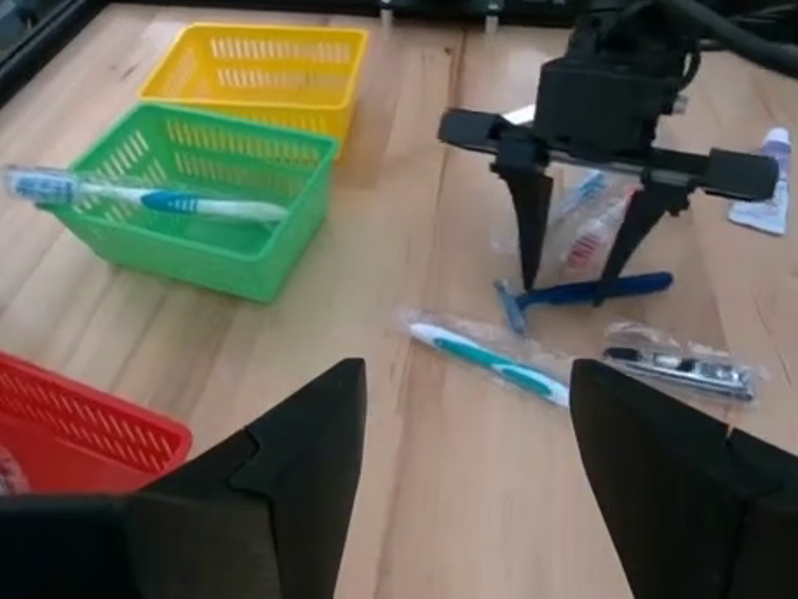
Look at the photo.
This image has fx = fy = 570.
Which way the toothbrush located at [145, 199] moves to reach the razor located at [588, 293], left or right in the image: right.
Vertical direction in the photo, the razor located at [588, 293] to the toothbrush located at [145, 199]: up.
